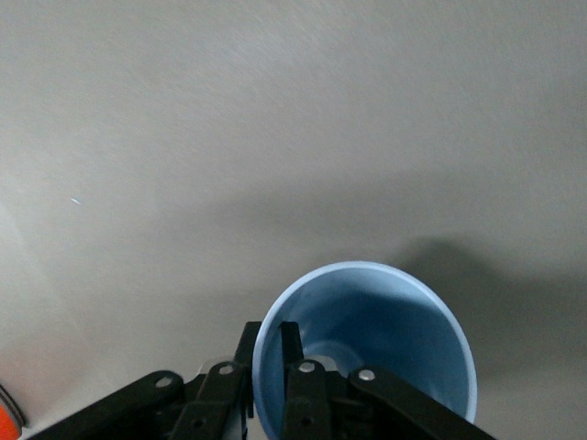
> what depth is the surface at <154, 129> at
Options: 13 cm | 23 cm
23 cm
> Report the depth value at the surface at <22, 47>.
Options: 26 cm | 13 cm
26 cm
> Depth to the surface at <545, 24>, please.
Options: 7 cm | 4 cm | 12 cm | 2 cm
12 cm
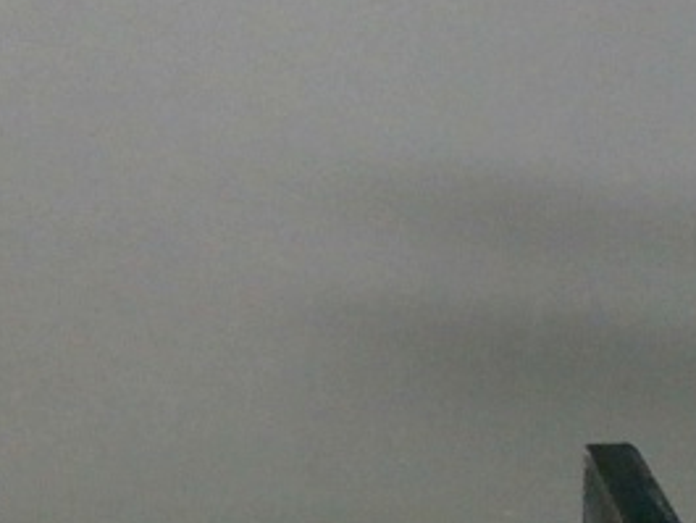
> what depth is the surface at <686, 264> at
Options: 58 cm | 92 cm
58 cm
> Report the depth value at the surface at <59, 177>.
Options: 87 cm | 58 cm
58 cm
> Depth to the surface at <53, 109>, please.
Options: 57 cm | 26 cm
57 cm
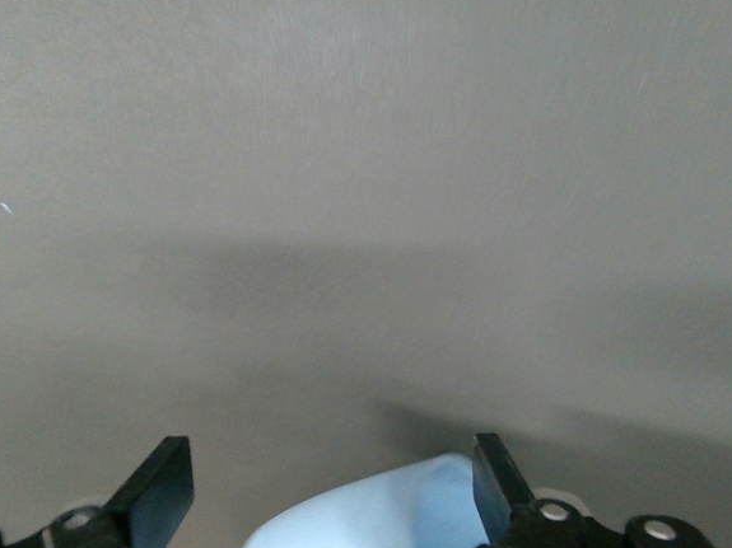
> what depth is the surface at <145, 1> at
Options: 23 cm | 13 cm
23 cm
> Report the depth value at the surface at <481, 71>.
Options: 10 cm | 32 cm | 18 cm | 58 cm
18 cm
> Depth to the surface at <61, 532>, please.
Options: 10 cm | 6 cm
10 cm
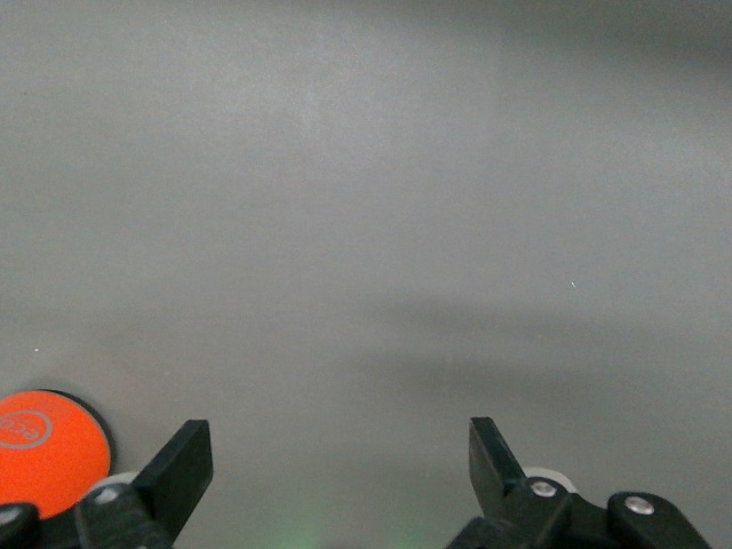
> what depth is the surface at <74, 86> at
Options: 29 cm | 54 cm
54 cm
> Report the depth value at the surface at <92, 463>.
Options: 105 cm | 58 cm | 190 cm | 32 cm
58 cm
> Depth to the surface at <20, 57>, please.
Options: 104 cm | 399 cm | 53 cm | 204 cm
53 cm
